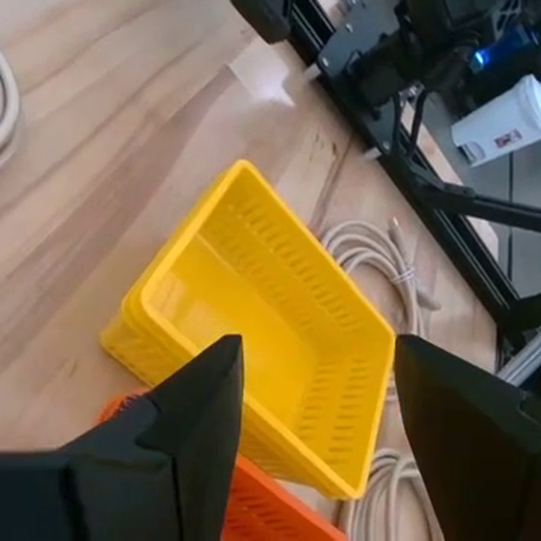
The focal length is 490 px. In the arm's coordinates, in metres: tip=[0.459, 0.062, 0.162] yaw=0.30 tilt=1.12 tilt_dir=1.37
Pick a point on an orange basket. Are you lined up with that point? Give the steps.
Orange basket: pixel (266, 516)
Spot straight below the gripper: (35, 462)
Gap right in the image ≈ 0.089 m
Gap up in the image ≈ -0.017 m
Image right, in the arm's axes = (cos(yaw), sin(yaw)) = (cos(0.30), sin(0.30)) = (0.955, 0.296)
Image up, in the arm's axes = (-sin(yaw), cos(yaw)) = (-0.296, 0.955)
Move = gap right * image right + gap up * image up = 0.089 * (0.955, 0.296) + (-0.017) * (-0.296, 0.955) = (0.090, 0.010) m
Goal = tip + move = (0.459, 0.062) + (0.090, 0.010) = (0.549, 0.072) m
Length of the move = sqrt(0.090^2 + 0.010^2) = 0.091 m
Lined up (within 0.02 m)? 0.091 >= 0.02, so no
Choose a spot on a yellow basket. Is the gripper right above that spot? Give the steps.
Yellow basket: pixel (242, 277)
Spot straight below the gripper: (35, 462)
Gap right in the image ≈ 0.092 m
Gap up in the image ≈ 0.124 m
Image right, in the arm's axes = (cos(yaw), sin(yaw)) = (cos(0.30), sin(0.30)) = (0.955, 0.296)
Image up, in the arm's axes = (-sin(yaw), cos(yaw)) = (-0.296, 0.955)
Move = gap right * image right + gap up * image up = 0.092 * (0.955, 0.296) + 0.124 * (-0.296, 0.955) = (0.051, 0.146) m
Goal = tip + move = (0.459, 0.062) + (0.051, 0.146) = (0.510, 0.208) m
Length of the move = sqrt(0.051^2 + 0.146^2) = 0.155 m
Lined up (within 0.02 m)? 0.155 >= 0.02, so no
